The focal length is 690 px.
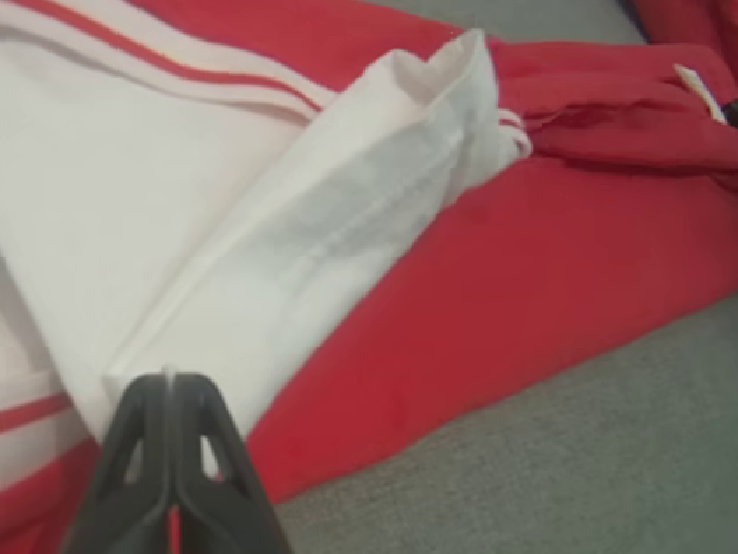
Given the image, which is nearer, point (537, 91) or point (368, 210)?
point (368, 210)

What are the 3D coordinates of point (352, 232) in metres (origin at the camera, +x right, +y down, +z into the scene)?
(-0.004, -0.009, 0.152)

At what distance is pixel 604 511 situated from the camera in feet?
0.76

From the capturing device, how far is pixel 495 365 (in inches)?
8.34

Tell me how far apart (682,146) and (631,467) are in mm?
147

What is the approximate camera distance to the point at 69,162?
0.13 m

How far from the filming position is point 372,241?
15.8 centimetres

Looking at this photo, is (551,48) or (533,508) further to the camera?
(551,48)

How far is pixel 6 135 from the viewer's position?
12.0 cm

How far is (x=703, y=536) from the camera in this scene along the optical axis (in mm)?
268

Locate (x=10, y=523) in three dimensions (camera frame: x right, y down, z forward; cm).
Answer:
(-5.7, 4.0, 9.8)

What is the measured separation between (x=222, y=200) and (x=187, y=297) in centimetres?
3.6

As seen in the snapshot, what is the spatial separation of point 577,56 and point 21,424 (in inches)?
11.18

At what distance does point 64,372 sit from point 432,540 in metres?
0.12

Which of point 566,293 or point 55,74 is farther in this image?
point 566,293

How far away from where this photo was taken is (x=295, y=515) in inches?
6.24

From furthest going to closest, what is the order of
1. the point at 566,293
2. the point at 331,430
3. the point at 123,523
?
the point at 566,293 → the point at 331,430 → the point at 123,523

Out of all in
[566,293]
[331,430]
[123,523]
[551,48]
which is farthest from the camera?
[551,48]

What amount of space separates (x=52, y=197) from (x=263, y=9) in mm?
96

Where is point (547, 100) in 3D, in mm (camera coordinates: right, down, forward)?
(58, -60, 266)

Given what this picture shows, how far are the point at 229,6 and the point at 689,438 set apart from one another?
0.22 metres

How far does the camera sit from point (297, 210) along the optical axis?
0.459 feet

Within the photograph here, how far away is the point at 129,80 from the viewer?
150mm
